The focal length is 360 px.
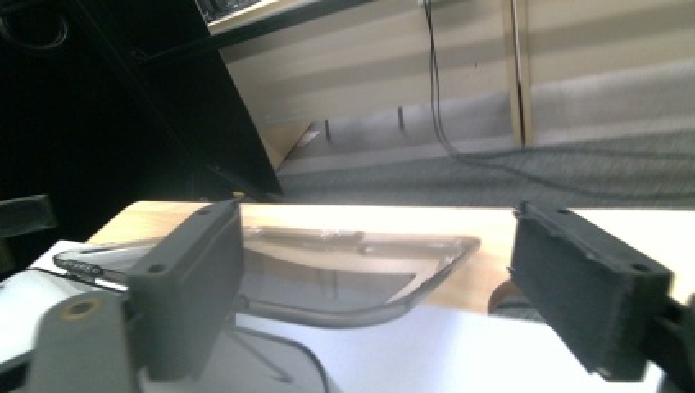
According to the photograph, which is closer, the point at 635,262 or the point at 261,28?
the point at 635,262

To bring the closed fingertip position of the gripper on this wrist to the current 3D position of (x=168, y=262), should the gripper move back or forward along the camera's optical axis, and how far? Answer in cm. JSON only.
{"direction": "back", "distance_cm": 4.4}

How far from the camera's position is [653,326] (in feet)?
0.20

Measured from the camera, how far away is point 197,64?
1.14 meters

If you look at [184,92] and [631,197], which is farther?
[184,92]

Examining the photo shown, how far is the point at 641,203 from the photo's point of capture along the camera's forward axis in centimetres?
99.0

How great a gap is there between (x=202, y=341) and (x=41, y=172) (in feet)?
4.62

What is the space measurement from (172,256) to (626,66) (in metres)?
1.37

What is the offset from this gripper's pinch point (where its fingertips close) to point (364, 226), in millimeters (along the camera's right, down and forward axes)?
(7, 21, 206)

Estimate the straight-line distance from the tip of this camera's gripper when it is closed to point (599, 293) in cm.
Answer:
6.2

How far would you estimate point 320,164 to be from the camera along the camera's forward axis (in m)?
1.78

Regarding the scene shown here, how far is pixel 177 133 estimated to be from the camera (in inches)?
52.97

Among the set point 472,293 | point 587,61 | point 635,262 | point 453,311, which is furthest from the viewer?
point 587,61

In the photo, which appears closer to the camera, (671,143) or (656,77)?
(671,143)

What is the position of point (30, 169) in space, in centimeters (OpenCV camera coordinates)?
(-98.2, -8.1, 109.7)

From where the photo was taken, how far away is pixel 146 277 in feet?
0.21

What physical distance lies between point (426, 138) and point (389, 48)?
500mm

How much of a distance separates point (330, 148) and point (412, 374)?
5.704 feet

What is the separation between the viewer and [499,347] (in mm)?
175

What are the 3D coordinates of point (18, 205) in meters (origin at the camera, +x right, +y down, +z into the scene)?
(-0.258, 0.008, 0.278)

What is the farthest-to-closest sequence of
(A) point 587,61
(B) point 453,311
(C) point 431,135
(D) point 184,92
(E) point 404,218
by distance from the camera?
(C) point 431,135 > (D) point 184,92 > (A) point 587,61 > (E) point 404,218 > (B) point 453,311

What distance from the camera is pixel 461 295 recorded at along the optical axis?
232mm

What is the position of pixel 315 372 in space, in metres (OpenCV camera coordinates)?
(-0.017, 0.099, 0.198)

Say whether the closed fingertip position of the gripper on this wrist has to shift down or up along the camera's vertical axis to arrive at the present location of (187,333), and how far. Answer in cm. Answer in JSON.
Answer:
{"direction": "down", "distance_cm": 2.0}

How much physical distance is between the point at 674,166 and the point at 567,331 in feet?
4.40

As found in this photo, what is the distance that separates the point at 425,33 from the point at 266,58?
0.65 m

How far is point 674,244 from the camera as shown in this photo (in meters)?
0.21
